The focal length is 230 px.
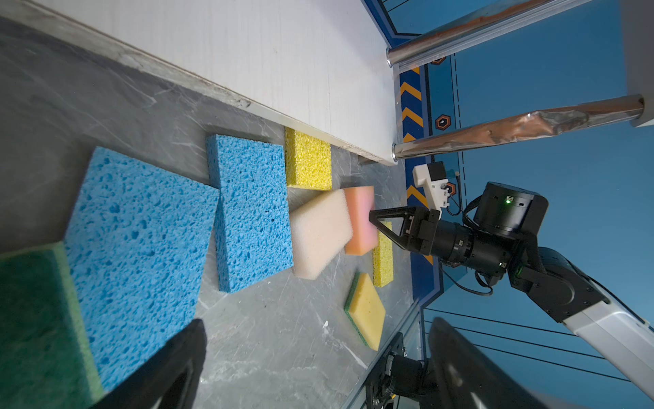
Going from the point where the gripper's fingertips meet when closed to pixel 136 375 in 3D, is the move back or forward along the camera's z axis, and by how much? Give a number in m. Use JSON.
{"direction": "back", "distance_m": 0.029}

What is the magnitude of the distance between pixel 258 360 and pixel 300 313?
67 mm

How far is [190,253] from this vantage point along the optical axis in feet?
0.531

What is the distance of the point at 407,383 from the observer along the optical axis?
43.1 centimetres

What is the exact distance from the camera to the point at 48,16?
8.2 centimetres

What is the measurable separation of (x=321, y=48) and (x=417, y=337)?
76.9cm

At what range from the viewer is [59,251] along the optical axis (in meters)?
0.103

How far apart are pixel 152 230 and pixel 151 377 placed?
102 millimetres

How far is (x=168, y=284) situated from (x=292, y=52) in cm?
18.7

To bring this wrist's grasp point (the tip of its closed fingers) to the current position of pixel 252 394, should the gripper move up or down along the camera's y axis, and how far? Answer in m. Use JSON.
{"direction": "down", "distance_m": 0.119}

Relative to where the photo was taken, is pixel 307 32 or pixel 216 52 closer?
pixel 216 52

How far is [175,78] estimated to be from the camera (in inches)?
4.78

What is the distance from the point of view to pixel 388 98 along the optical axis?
39.6cm

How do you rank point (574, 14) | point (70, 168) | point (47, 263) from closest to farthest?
point (47, 263)
point (70, 168)
point (574, 14)

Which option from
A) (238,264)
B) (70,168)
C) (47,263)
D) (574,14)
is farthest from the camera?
(574,14)

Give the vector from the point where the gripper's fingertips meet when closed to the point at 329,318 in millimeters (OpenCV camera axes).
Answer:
(16, 105, 231)

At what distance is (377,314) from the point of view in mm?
407

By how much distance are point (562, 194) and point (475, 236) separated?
435mm

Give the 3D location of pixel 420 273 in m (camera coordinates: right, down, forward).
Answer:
(0.324, 0.216, 0.729)

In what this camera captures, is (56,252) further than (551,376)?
No

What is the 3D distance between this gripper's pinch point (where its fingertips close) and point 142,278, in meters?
0.115

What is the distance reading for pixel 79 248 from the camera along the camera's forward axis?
11.8 cm

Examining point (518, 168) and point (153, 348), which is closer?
point (153, 348)

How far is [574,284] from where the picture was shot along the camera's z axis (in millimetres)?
281

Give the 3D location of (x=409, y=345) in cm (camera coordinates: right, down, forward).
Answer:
(24.8, 36.8, 62.3)

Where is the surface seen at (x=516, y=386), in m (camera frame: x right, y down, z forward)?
(0.053, 0.046, 0.061)

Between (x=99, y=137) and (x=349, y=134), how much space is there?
0.215 metres
